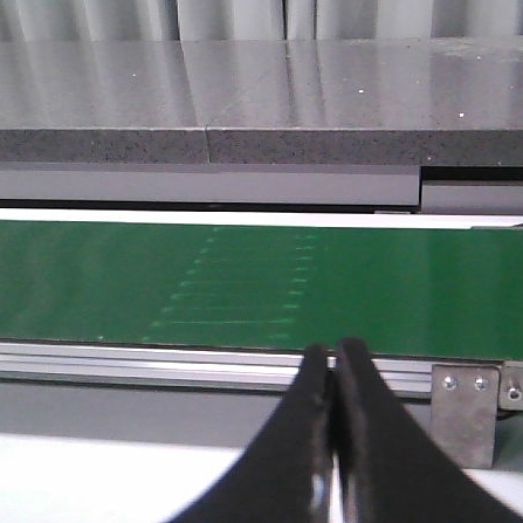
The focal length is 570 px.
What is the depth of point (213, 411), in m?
0.36
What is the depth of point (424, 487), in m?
0.07
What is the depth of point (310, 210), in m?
0.62
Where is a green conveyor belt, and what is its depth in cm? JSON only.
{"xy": [310, 279], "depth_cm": 36.7}
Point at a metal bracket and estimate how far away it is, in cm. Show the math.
Pixel: (467, 411)
Edges: (430, 414), (496, 418)
Apparent size = sqrt((496 - 430)**2 + (418 - 414)**2) = 66 px
Physical size ~ 3.3 cm
Depth = focal length * physical size / apparent size = 570 * 3.3 / 66 = 28.5 cm
